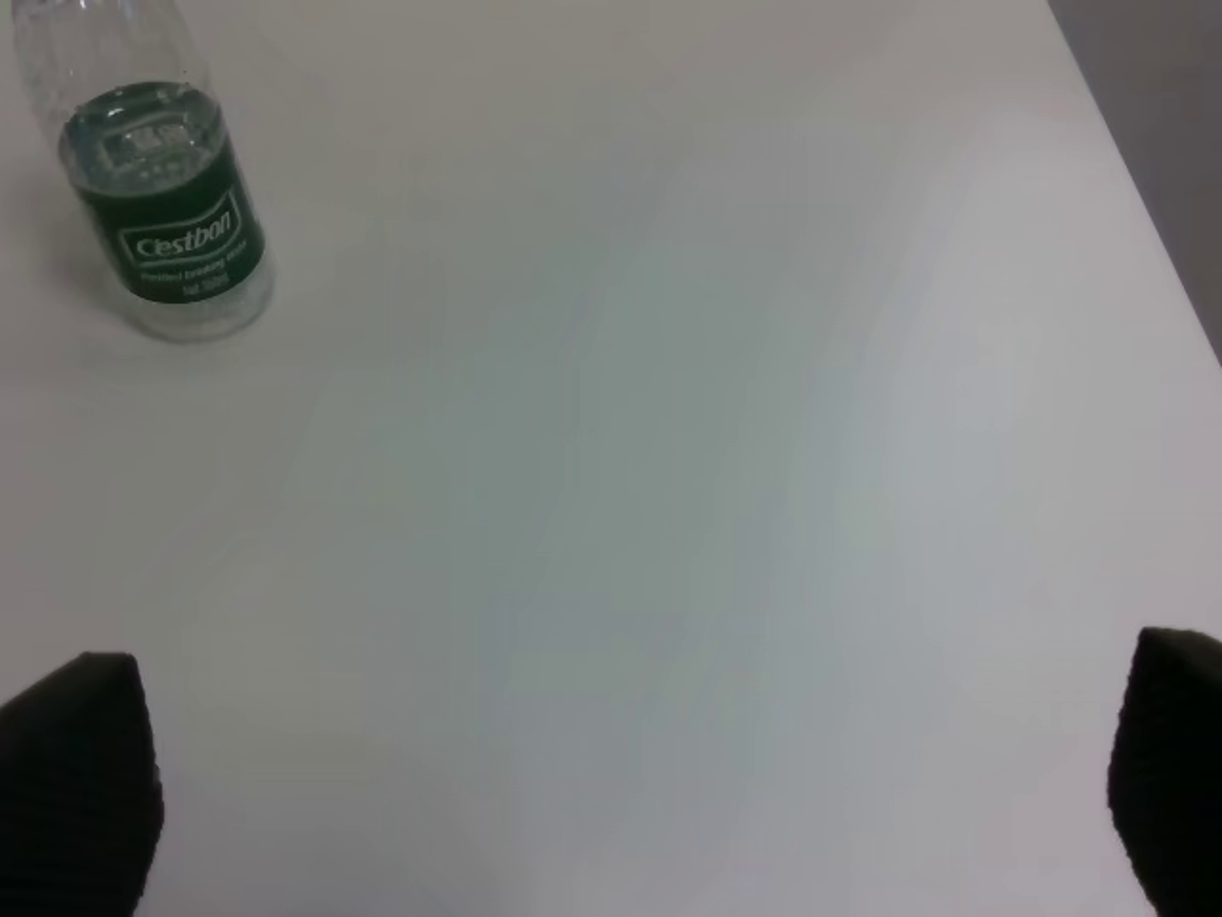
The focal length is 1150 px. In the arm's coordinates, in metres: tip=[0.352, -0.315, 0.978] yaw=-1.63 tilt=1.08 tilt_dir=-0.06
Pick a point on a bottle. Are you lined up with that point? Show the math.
Bottle: at (165, 211)
Going straight down, the gripper lands: below the image
Error right in the image ≈ -0.140 m
Error up in the image ≈ 0.240 m
Image right, in the arm's axes = (cos(yaw), sin(yaw)) = (cos(-1.63), sin(-1.63)) = (-0.059, -0.998)
Image up, in the arm's axes = (-sin(yaw), cos(yaw)) = (0.998, -0.059)
Move = error right × image right + error up × image up = -0.140 × (-0.059, -0.998) + 0.240 × (0.998, -0.059) = (0.248, 0.126) m
Goal = tip + move = (0.352, -0.315) + (0.248, 0.126) = (0.600, -0.189) m
Length of the move = √(0.248² + 0.126²) = 0.278 m
Lined up (within 0.02 m)? 0.278 ≥ 0.02, so no
